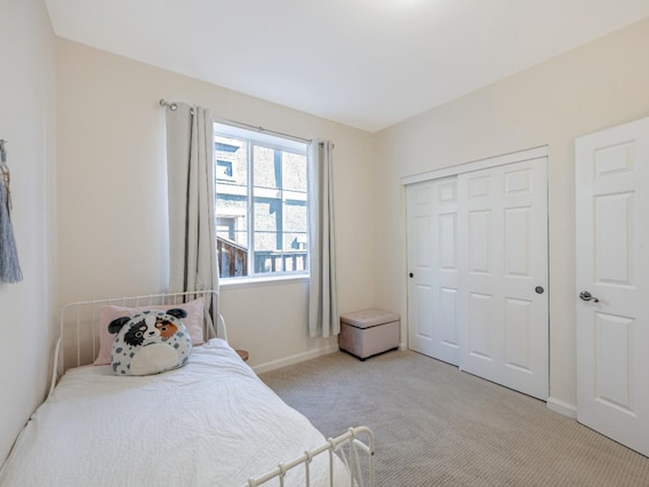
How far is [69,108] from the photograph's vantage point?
6.88ft

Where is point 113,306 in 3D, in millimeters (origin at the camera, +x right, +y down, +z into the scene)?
(-1407, 424, 2018)

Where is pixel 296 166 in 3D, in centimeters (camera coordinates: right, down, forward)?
(-32, -88, 340)

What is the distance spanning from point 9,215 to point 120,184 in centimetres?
113

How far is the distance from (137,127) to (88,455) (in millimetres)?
2168

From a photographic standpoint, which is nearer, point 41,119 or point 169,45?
point 41,119

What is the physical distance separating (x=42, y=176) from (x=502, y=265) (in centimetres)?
339

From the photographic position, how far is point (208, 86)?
2650mm

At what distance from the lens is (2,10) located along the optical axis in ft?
3.87

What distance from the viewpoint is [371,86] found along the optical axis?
8.81 feet

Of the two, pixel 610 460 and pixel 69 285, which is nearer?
pixel 610 460

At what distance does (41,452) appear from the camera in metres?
1.13

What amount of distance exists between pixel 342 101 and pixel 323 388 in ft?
9.00

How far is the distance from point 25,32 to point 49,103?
0.55 meters

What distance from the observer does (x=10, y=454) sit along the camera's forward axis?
1.18 meters

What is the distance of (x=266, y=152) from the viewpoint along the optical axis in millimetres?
3203

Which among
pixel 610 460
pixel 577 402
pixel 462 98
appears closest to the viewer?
pixel 610 460

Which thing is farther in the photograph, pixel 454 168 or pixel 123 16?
pixel 454 168

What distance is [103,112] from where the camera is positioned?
87.0 inches

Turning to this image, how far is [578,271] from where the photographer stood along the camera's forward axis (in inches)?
80.4

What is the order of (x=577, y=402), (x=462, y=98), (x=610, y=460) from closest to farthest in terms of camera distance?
(x=610, y=460) < (x=577, y=402) < (x=462, y=98)

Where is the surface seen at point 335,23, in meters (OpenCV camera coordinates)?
(0.07, -1.43, 1.92)

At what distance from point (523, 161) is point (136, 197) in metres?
3.16
